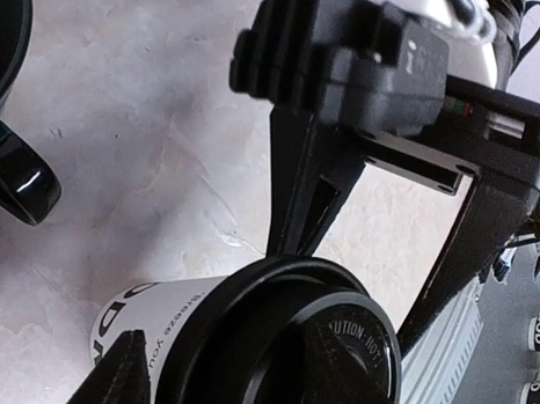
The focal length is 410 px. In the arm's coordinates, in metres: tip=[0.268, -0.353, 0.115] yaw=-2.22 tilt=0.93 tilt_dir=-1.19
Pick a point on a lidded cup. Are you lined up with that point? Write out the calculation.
Lidded cup: at (254, 353)
Where the gripper would land if lowered straight down: (225, 347)
Gap right in the image ≈ 0.001 m
Gap up in the image ≈ 0.000 m
Image right, in the arm's axes = (cos(yaw), sin(yaw)) = (cos(-2.22), sin(-2.22)) = (-0.605, -0.797)
Image up, in the arm's axes = (-sin(yaw), cos(yaw)) = (0.797, -0.605)
Move = gap right × image right + gap up × image up = 0.001 × (-0.605, -0.797) + 0.000 × (0.797, -0.605) = (-0.001, -0.001) m
New position = tip + move = (0.268, -0.353) + (-0.001, -0.001) = (0.267, -0.354) m
Distance to move = √((-0.001)² + (-0.001)²) = 0.001 m
Lined up (within 0.02 m)? 0.001 < 0.02, so yes
